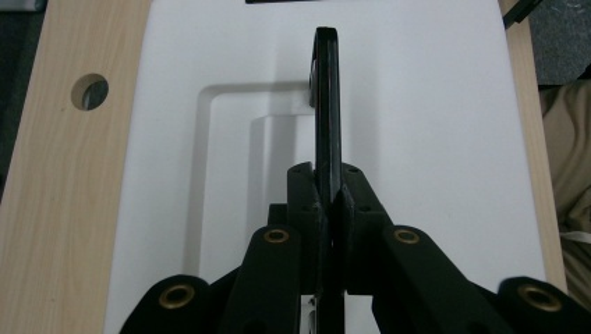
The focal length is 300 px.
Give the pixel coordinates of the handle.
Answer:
[328, 89]

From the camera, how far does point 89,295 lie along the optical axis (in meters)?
0.32

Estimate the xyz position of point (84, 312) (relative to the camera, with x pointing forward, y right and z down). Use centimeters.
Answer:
(31.4, -22.1, 15.2)

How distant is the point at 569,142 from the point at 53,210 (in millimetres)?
630

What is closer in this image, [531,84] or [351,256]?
[351,256]

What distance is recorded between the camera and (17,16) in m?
1.26

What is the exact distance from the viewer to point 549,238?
0.29 meters

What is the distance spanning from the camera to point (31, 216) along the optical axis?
343 mm

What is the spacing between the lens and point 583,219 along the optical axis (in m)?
0.38

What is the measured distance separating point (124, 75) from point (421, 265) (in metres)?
0.41

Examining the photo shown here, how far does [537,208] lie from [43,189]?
532 millimetres

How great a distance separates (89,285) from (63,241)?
0.198 feet

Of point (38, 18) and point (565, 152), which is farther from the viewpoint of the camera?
point (38, 18)

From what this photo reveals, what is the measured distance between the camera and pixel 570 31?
98.7 centimetres

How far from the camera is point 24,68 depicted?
120.3cm

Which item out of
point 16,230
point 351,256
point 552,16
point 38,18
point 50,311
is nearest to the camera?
point 351,256

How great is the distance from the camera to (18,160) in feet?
1.18

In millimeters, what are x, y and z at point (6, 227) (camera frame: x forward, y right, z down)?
(343, -330, 69)
